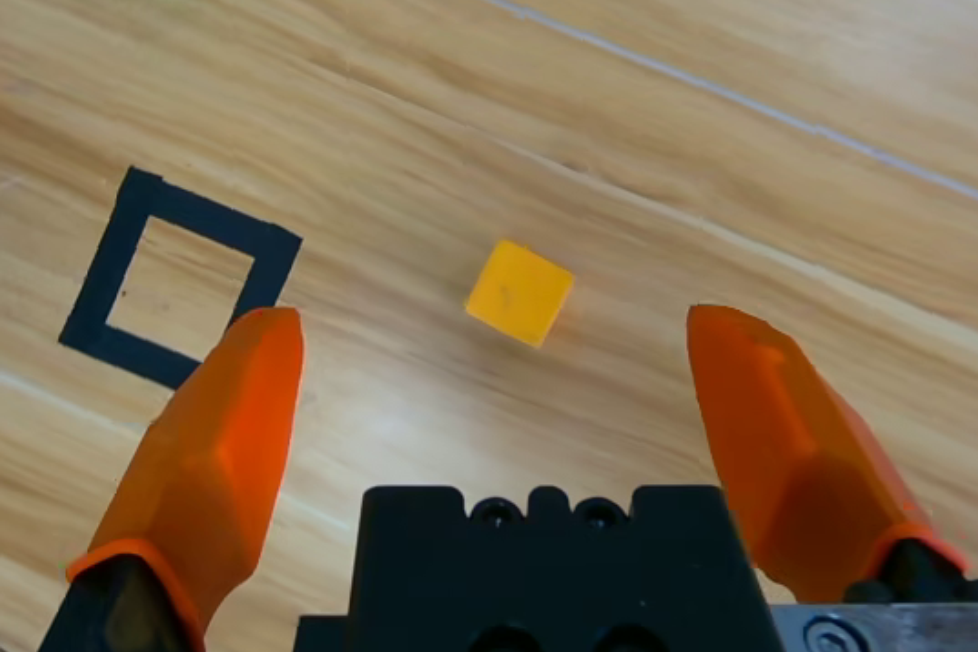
### Going by the photo, to move the black tape square to where the yellow cube seen at (521, 290) is, would you go right or left?
Right

### if the fingers only open to 3 centimeters, is the yellow cube seen at (521, 290) narrow enough for them? Yes or no?
No

